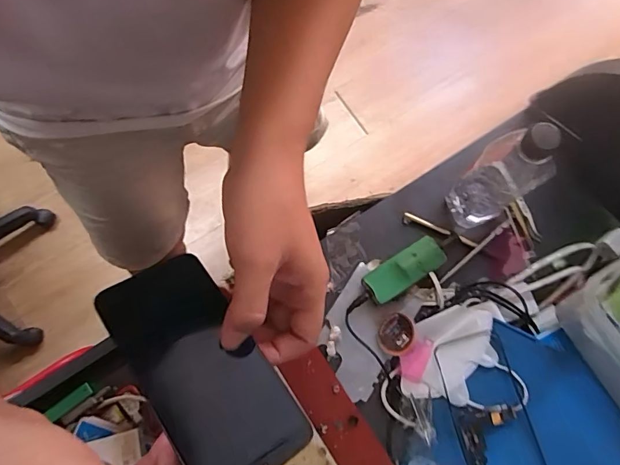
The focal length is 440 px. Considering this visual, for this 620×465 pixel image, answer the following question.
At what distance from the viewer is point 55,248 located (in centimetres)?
138.4

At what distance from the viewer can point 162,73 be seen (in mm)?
435

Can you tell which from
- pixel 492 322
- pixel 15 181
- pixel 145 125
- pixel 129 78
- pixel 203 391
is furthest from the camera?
pixel 15 181

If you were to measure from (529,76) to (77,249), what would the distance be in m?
1.63

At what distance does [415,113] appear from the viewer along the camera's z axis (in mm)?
1590

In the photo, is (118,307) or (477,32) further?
(477,32)

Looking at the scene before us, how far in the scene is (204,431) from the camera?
26.8 centimetres

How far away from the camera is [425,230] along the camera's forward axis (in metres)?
0.55

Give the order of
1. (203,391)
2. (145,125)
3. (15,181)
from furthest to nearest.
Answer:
1. (15,181)
2. (145,125)
3. (203,391)

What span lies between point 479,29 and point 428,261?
4.715 ft

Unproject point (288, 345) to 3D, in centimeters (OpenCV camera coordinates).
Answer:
(-1.5, 8.0, 31.0)

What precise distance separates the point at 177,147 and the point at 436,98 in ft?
4.02

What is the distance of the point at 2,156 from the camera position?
56.65 inches

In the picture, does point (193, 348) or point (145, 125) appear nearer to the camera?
point (193, 348)

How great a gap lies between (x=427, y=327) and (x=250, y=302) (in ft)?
0.94

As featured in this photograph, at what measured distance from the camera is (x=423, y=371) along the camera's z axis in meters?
0.48

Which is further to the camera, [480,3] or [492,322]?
[480,3]

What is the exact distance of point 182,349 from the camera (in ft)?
0.94

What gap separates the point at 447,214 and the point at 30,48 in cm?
45.9

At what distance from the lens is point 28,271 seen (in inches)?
51.64

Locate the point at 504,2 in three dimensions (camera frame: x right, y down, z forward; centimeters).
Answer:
(72.0, -85.0, 162.3)

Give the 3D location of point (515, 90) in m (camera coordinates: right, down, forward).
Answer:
(0.724, -0.497, 1.538)

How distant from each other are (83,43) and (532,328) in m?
0.51
